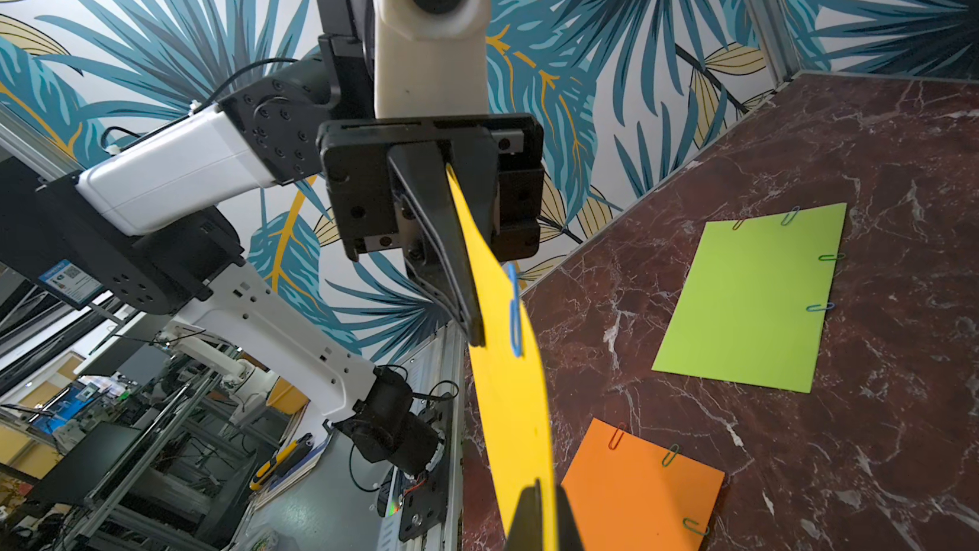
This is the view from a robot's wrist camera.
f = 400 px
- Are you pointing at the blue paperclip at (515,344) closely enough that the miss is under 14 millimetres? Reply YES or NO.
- NO
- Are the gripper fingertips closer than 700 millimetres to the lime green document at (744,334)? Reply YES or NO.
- YES
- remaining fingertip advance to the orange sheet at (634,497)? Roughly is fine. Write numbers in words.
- One hundred seventy-three millimetres
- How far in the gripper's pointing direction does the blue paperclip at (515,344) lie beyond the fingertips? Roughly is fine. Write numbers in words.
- Seventeen millimetres
